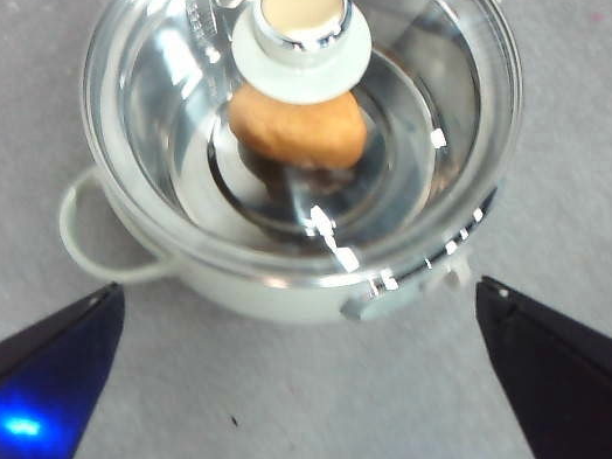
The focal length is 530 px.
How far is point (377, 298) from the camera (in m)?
0.274
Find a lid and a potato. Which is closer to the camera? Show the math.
Lid: at (304, 102), depth ≈ 26.7 cm
Potato: at (299, 129), depth ≈ 31.2 cm
Comparison: 26.7 < 31.2
Closer to the camera: lid
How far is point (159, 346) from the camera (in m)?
0.383
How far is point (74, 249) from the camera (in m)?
0.279
